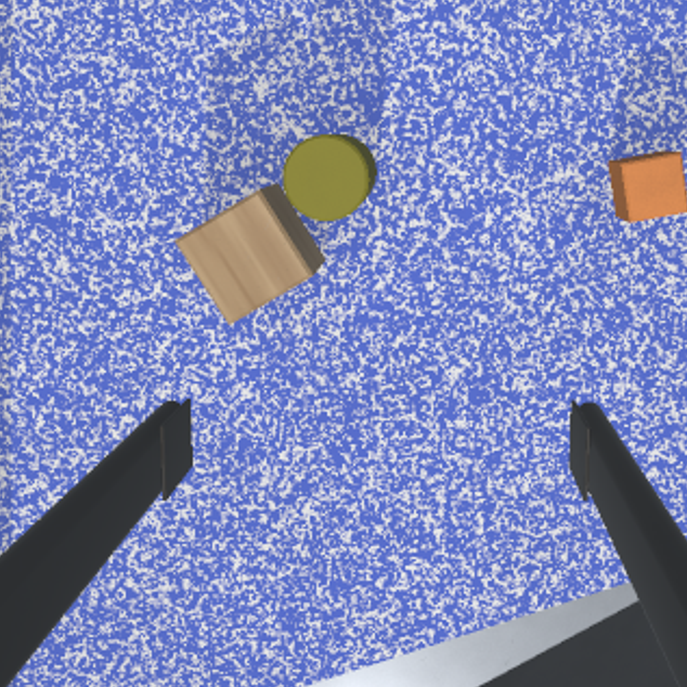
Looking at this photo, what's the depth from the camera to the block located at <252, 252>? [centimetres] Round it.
29 cm
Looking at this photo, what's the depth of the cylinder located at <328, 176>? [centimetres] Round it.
27 cm
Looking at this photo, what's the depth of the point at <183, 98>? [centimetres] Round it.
31 cm
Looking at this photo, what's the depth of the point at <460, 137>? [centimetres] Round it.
30 cm
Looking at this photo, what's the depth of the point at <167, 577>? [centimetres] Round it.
38 cm
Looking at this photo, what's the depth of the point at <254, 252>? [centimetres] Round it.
29 cm
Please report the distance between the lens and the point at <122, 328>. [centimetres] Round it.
34 cm
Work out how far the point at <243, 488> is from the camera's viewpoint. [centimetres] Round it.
36 cm
